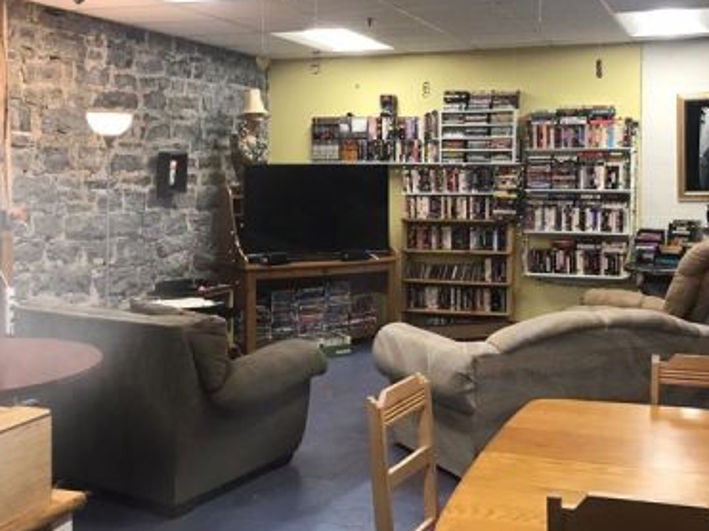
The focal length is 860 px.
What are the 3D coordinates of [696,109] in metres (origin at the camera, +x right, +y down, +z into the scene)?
(2.80, -1.27, 6.87)

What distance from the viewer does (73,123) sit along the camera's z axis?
19.2 ft

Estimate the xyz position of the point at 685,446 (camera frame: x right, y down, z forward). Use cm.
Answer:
(91, 50, 238)

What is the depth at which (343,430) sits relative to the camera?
5.02 meters

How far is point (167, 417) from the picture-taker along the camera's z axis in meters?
3.70

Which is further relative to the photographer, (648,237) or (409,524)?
(648,237)

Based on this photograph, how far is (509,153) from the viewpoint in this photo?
739 cm

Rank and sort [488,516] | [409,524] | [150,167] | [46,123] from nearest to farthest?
[488,516] → [409,524] → [46,123] → [150,167]

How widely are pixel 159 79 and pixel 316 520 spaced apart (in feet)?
13.5

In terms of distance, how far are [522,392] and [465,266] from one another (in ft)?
12.7

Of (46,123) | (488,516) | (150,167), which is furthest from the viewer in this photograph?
(150,167)

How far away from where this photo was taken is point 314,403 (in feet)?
18.3

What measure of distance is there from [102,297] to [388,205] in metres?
2.76

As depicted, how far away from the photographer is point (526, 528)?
6.06 feet

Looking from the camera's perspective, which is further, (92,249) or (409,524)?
(92,249)

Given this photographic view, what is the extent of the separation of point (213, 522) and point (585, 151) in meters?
4.77

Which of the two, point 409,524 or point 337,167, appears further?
point 337,167

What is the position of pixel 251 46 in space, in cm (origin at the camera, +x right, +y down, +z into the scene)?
(-89, -189, 734)

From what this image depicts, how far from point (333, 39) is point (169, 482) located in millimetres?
4296

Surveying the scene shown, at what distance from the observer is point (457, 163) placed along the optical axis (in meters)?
7.54

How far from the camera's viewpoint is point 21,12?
5.38m

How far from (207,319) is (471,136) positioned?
431 cm

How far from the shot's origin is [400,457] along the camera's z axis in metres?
4.46
